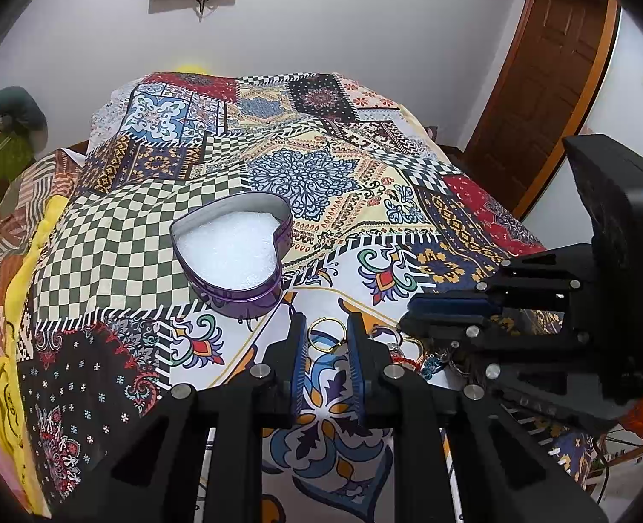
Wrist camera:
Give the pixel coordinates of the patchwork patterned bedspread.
(115, 245)
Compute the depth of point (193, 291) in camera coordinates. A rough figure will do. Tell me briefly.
The image puts point (193, 291) at a depth of 19 cm.
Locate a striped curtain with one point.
I don't see any striped curtain in this image.
